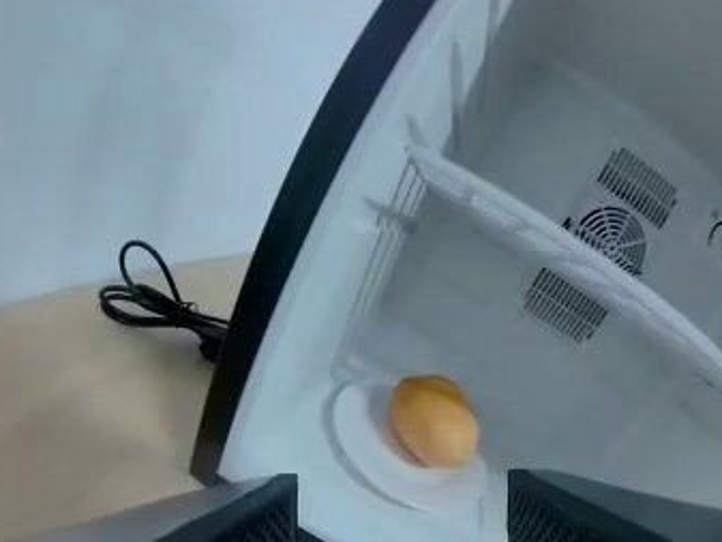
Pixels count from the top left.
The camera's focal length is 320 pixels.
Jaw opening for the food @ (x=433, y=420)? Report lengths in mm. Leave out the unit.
71
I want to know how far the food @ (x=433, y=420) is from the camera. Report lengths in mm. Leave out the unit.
252
